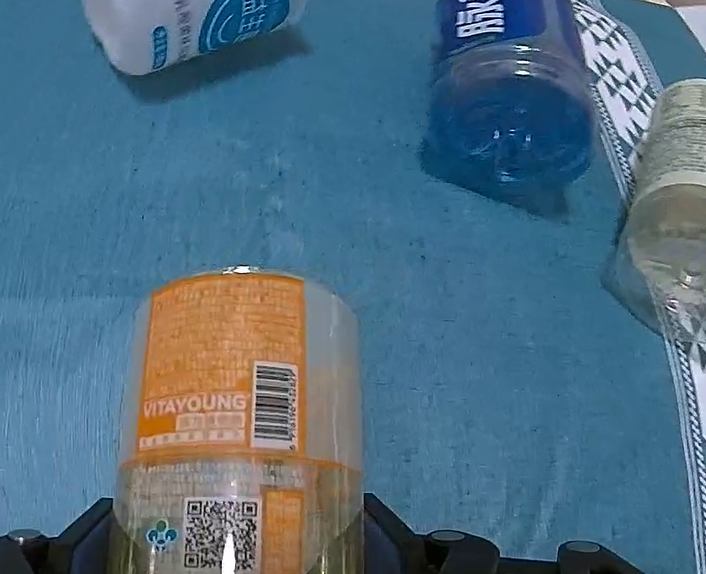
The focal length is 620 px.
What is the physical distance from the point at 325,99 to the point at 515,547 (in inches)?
7.23

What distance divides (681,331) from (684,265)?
34mm

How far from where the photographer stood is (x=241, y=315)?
12.5cm

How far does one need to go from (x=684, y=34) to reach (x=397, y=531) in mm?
419

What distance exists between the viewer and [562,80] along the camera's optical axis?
0.644ft

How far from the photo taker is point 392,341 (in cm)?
20.5

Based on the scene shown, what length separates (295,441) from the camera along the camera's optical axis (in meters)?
0.12

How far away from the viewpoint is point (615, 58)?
1.058 feet

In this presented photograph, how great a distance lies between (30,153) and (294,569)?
182 mm

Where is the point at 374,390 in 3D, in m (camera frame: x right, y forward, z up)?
(0.007, 0.195, -0.033)

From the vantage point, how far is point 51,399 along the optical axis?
0.17 metres

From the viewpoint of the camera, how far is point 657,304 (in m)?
0.24

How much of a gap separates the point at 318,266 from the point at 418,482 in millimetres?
79

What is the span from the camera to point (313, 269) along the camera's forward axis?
210 millimetres

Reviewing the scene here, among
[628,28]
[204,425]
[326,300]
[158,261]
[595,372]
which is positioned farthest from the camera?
[628,28]

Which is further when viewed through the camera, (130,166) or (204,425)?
(130,166)

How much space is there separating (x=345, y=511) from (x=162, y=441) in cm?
3.9

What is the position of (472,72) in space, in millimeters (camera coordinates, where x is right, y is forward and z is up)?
(43, 203, 74)

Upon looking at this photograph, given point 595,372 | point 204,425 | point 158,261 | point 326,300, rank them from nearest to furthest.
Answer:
point 204,425
point 326,300
point 158,261
point 595,372

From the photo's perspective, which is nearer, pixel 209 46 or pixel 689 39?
pixel 209 46

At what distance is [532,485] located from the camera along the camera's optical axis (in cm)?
19.4

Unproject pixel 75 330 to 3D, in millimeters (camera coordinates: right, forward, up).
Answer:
(-87, 180, -12)
